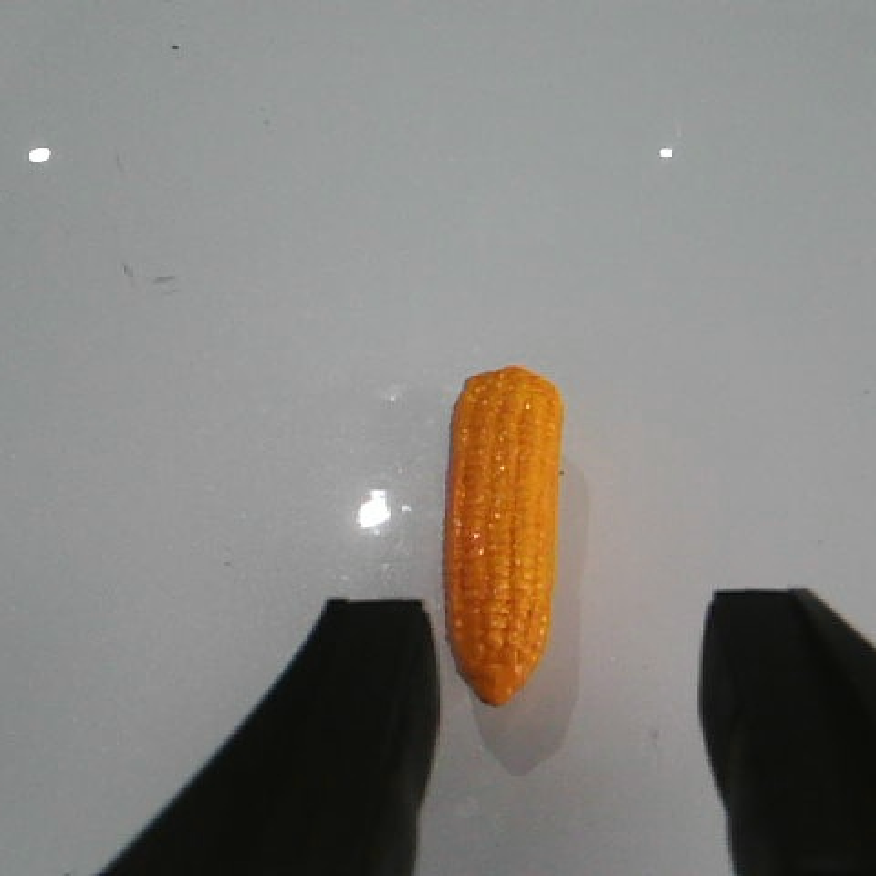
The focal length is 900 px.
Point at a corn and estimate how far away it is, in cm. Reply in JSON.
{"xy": [508, 411], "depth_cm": 35.6}
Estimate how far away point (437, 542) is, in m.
0.37
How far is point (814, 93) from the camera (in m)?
0.56
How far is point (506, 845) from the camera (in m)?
0.30
